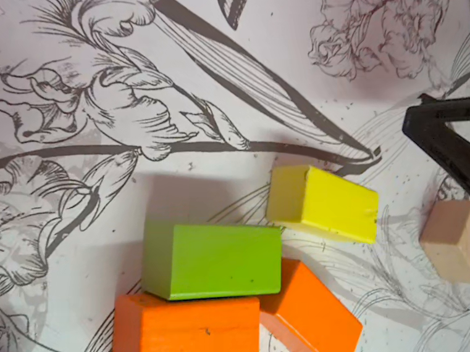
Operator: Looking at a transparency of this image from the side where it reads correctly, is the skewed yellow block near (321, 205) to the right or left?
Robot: right
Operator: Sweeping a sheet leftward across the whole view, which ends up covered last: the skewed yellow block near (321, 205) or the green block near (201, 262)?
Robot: the green block
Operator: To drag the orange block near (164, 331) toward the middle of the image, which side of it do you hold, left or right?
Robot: right
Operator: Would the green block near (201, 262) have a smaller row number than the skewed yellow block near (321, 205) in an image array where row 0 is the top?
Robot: no
